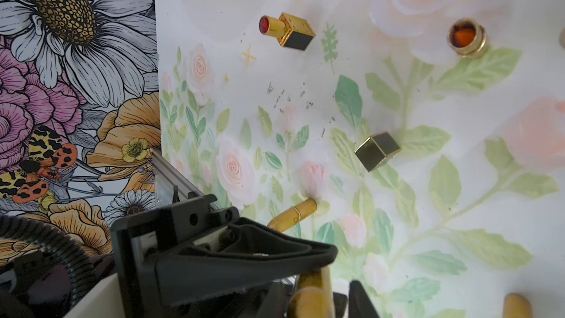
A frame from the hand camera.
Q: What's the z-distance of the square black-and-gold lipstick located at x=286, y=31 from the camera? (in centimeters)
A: That's 25.7 centimeters.
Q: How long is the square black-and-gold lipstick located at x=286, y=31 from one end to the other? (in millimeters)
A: It measures roughly 59 millimeters.
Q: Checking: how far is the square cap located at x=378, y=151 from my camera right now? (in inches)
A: That's 8.5 inches.
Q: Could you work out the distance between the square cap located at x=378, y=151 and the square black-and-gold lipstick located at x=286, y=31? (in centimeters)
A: About 15.0 centimeters apart.
